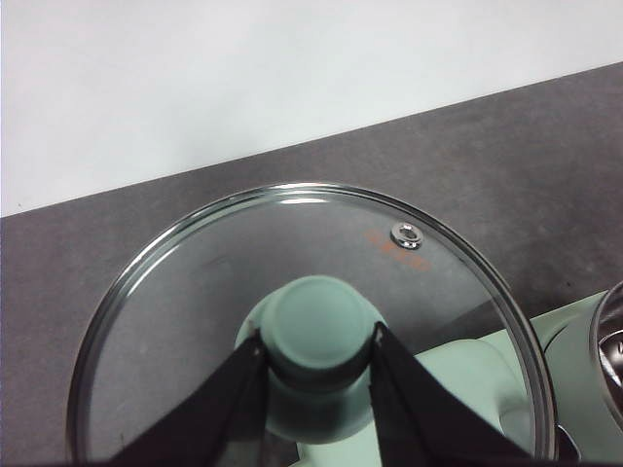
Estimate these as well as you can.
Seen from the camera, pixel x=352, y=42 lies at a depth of 47 cm.
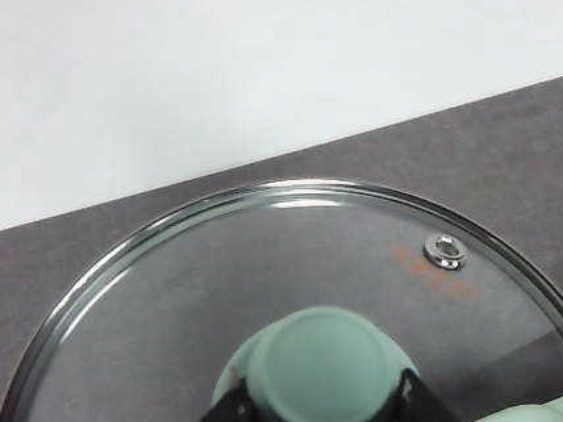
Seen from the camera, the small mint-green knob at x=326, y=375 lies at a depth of 11 cm.
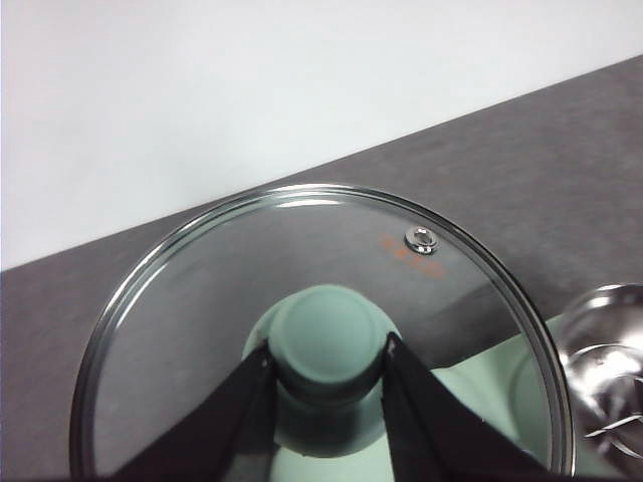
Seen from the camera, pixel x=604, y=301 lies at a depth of 33 cm.
